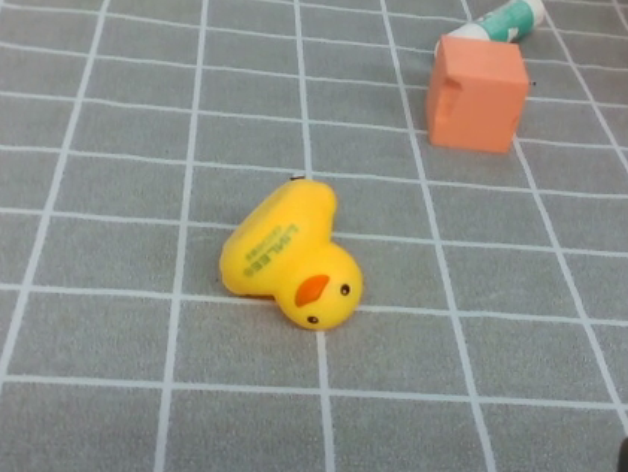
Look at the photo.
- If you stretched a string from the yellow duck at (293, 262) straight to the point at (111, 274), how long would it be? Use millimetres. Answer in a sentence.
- Between the yellow duck at (293, 262) and the point at (111, 274), the distance is 69 mm.
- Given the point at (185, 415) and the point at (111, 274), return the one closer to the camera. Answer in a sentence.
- Of the point at (185, 415) and the point at (111, 274), the camera is closer to the point at (185, 415).
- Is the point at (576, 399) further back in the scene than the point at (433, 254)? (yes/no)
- No.
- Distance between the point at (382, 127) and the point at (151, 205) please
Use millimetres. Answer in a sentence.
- The estimated distance from the point at (151, 205) to the point at (382, 127) is 122 mm.
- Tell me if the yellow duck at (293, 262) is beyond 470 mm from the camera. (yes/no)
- No.
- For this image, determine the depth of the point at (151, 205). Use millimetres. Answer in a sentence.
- The distance between the lens and the point at (151, 205) is 353 mm.
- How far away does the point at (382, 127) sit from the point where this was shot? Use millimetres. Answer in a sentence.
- The picture puts the point at (382, 127) at a depth of 417 mm.
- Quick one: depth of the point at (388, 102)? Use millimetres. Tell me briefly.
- The scene depth at the point at (388, 102) is 436 mm.
